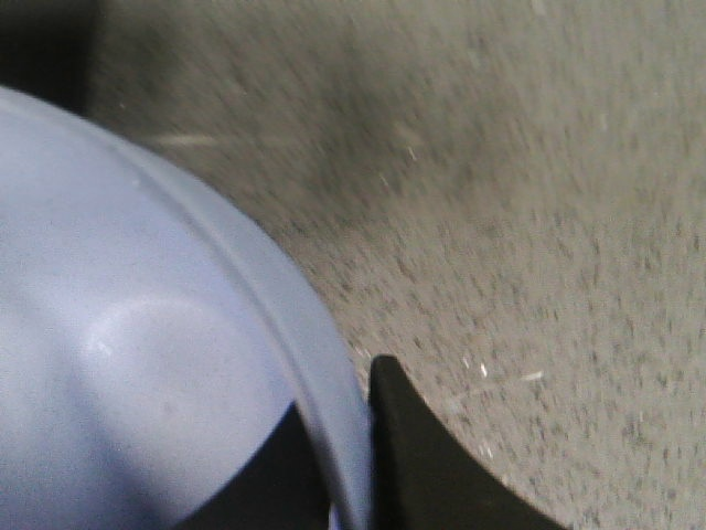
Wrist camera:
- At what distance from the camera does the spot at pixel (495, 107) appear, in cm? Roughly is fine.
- 24 centimeters
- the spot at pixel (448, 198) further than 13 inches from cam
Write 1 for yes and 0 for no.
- 0
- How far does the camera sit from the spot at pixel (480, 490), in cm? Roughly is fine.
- 7 centimeters
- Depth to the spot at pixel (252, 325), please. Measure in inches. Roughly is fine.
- 6 inches
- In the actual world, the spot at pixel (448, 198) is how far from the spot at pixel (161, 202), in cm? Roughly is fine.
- 17 centimeters
